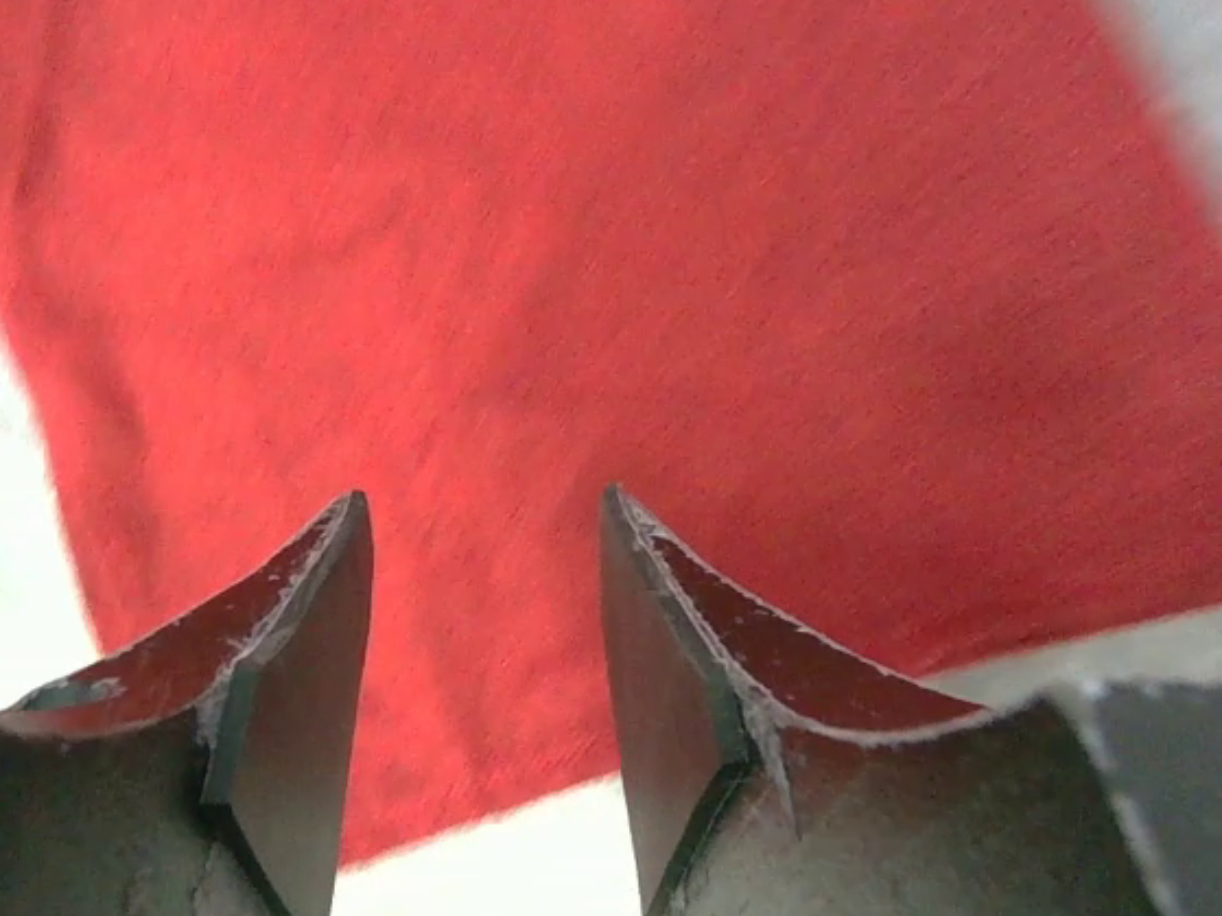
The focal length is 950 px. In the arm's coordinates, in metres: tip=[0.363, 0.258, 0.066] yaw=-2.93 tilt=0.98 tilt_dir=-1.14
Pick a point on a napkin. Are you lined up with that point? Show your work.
Napkin: pixel (621, 208)
Where the gripper would land if lowered vertically: (559, 500)
Gap right in the image ≈ 0.014 m
Gap up in the image ≈ 0.059 m
Image right, in the arm's axes = (cos(yaw), sin(yaw)) = (cos(-2.93), sin(-2.93)) = (-0.978, -0.210)
Image up, in the arm's axes = (-sin(yaw), cos(yaw)) = (0.210, -0.978)
Move = gap right × image right + gap up × image up = 0.014 × (-0.978, -0.210) + 0.059 × (0.210, -0.978) = (-0.001, -0.061) m
Target = tip + move = (0.363, 0.258) + (-0.001, -0.061) = (0.362, 0.197) m
Distance to move = √((-0.001)² + (-0.061)²) = 0.061 m
Lined up (within 0.02 m)? 0.061 ≥ 0.02, so no
